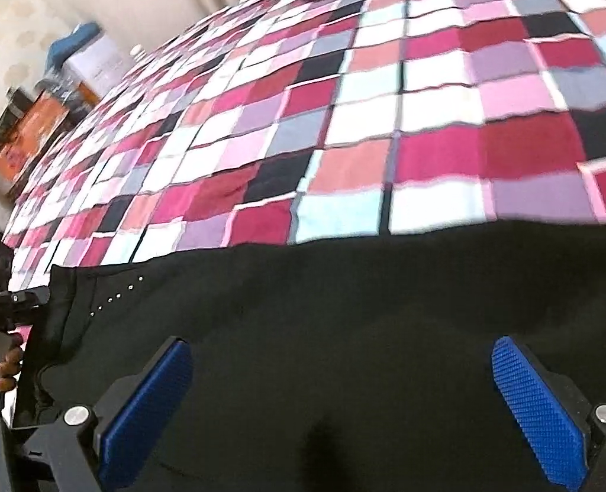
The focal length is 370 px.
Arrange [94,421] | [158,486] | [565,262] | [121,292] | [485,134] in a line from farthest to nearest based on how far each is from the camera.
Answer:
[121,292] > [485,134] > [158,486] > [565,262] > [94,421]

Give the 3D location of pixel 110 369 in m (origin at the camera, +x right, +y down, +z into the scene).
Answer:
(-0.159, 0.100, 0.256)

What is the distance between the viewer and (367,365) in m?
0.17

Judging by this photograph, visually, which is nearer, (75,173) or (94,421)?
(94,421)

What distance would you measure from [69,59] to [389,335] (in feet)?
6.95

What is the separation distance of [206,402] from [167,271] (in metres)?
0.13

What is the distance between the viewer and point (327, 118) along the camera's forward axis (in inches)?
12.50

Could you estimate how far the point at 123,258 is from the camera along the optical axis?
13.92 inches

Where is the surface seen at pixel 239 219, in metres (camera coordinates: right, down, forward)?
(-0.051, -0.021, 0.291)

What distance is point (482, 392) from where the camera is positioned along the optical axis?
13.2 cm

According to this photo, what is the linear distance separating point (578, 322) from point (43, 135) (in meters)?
2.10

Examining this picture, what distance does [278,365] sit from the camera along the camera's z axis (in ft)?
0.62

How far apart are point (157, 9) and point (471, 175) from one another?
1701mm

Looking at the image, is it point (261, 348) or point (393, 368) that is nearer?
point (393, 368)

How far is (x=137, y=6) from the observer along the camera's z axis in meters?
1.32

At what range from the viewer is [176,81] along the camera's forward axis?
2.182ft

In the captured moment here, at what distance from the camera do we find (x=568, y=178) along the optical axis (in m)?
0.17

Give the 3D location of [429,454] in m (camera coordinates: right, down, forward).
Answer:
(0.050, 0.088, 0.128)

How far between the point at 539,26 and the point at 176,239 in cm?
41.1

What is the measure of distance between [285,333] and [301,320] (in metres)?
0.01

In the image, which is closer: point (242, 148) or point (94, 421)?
point (94, 421)

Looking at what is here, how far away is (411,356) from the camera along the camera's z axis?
15.7 centimetres

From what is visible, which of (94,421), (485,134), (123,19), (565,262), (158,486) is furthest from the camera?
(123,19)
